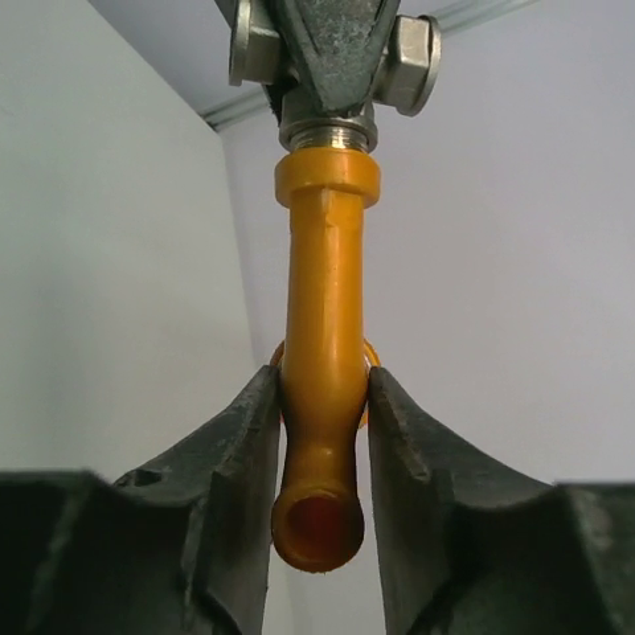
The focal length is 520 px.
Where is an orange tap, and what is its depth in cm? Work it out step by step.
Location: (328, 185)
Edges: (322, 570), (327, 147)
Apparent size = √((327 − 322)² + (570 − 147)²) = 423 px
Real size ≈ 9.5 cm
Depth = focal length × real size ÷ apparent size = 520 × 9.5 ÷ 423 = 11.7 cm
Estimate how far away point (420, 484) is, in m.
0.07
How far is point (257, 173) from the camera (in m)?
0.90
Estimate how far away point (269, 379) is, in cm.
13.0
